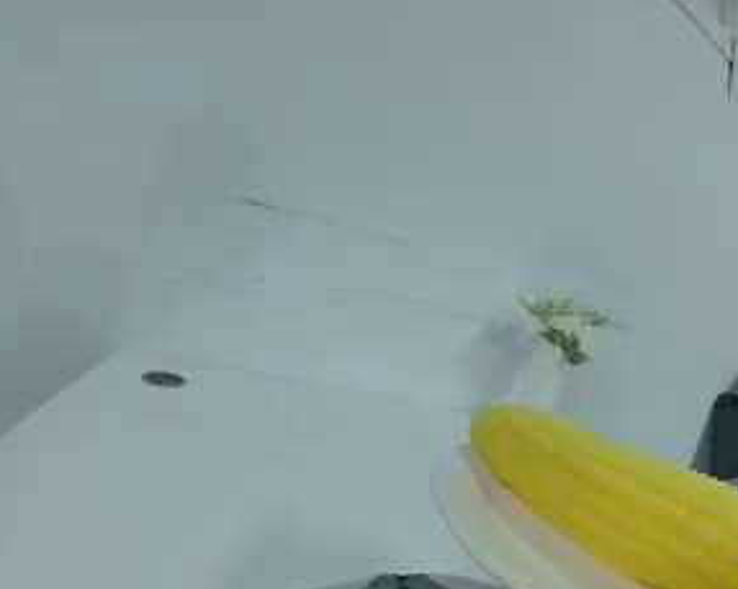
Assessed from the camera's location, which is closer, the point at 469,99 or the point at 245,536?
the point at 245,536

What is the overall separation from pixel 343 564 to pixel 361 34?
36.36 inches

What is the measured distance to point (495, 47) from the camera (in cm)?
85.9

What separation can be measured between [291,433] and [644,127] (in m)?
1.245

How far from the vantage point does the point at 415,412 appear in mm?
767

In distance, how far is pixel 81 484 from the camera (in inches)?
10.99

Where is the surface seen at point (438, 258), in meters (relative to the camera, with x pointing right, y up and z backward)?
(0.149, 0.080, -0.847)

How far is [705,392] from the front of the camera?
116.8 centimetres

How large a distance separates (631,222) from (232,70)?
105.1cm

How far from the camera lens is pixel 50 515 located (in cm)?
22.7

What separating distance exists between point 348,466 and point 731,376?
5.619 ft

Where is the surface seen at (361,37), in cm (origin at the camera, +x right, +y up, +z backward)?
(-2.1, 54.2, -78.2)

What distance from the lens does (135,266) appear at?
0.695 metres

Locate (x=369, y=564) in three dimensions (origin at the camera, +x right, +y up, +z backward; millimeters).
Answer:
(-2, -223, -272)

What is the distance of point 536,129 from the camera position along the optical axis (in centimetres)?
89.6

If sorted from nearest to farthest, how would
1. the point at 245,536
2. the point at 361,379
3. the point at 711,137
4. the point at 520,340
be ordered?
the point at 245,536 → the point at 361,379 → the point at 520,340 → the point at 711,137

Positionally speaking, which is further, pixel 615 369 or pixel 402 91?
pixel 615 369

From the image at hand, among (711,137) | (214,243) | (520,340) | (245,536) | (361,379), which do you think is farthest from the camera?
(711,137)

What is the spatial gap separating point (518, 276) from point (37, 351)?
3.452ft

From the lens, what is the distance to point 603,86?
946mm

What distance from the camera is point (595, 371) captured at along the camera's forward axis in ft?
3.248

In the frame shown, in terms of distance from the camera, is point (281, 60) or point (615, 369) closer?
point (281, 60)

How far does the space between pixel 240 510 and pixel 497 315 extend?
2.420 ft
